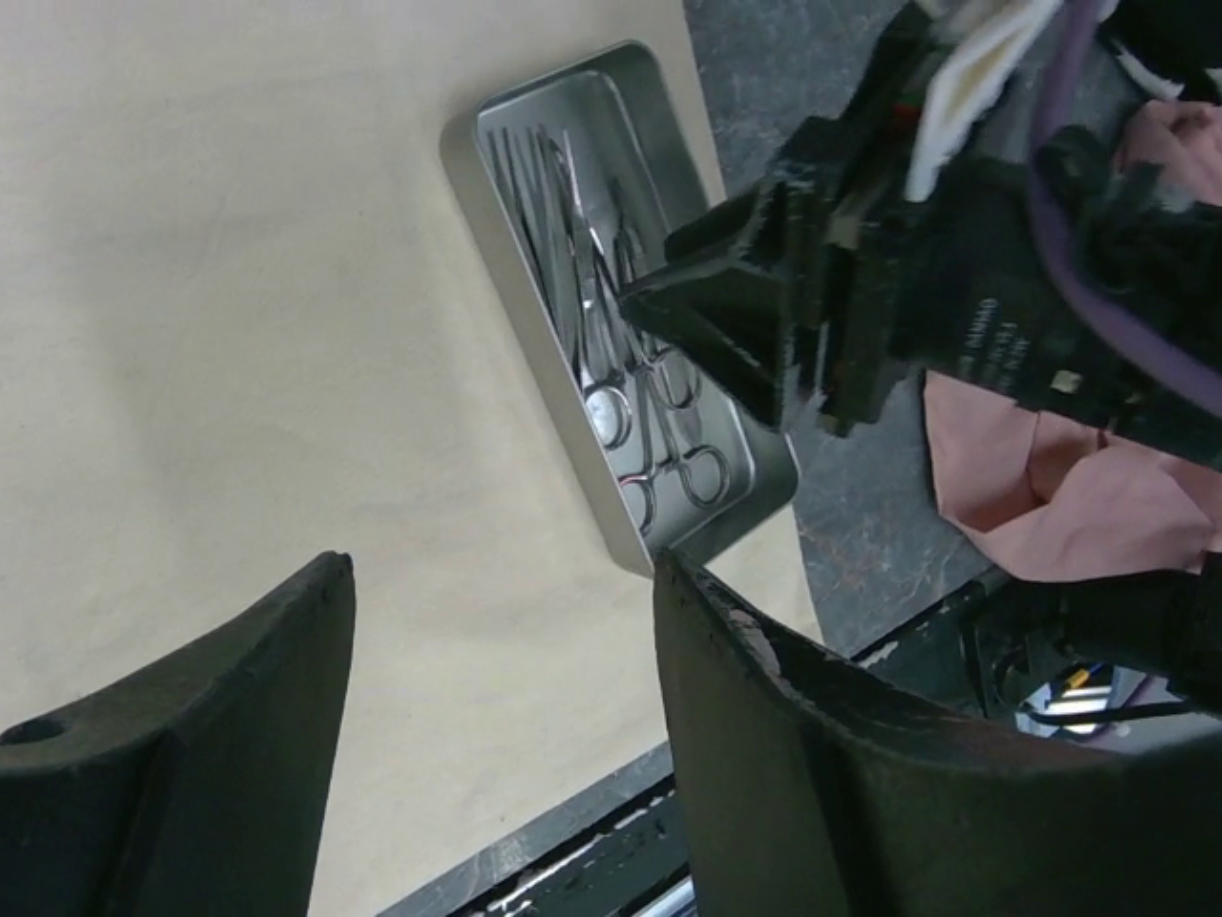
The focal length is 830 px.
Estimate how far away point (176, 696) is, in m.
0.08
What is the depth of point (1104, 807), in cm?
4.0
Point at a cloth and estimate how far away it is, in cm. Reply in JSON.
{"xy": [1074, 505], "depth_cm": 45.6}
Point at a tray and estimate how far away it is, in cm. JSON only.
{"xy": [573, 176], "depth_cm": 33.0}
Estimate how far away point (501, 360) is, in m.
0.32
